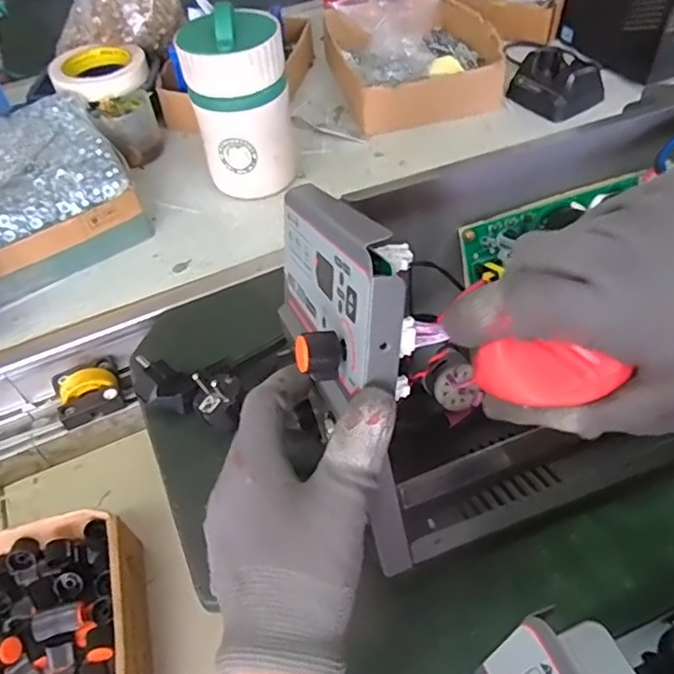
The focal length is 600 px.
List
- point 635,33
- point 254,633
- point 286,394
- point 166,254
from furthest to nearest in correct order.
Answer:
point 635,33 > point 166,254 > point 286,394 > point 254,633

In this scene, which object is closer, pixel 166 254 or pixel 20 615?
pixel 20 615

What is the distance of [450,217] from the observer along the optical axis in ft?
1.12

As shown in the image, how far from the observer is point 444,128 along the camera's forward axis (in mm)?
694

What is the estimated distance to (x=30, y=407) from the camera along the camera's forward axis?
0.53 meters

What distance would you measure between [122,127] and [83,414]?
0.34 metres

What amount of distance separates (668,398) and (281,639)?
16.4 centimetres

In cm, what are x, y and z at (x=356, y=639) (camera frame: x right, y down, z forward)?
(1.1, 16.6, 33.1)

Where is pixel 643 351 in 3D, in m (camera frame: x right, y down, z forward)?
(0.098, 0.004, 0.193)

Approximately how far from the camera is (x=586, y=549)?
1.211 ft

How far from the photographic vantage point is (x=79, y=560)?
0.44m

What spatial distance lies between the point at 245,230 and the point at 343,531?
0.41m

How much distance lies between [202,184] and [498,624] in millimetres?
508

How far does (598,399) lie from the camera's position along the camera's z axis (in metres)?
0.21

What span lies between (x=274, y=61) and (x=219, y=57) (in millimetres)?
51

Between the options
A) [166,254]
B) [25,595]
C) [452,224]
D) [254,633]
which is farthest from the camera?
[166,254]

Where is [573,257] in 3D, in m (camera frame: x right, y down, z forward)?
(0.077, -0.026, 0.195)

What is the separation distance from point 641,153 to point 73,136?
52.0 centimetres

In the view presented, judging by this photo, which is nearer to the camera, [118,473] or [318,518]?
[318,518]

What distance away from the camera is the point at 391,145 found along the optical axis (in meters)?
0.67

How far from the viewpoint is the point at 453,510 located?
0.32m

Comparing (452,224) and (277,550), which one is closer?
(277,550)

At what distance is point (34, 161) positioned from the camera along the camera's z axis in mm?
584
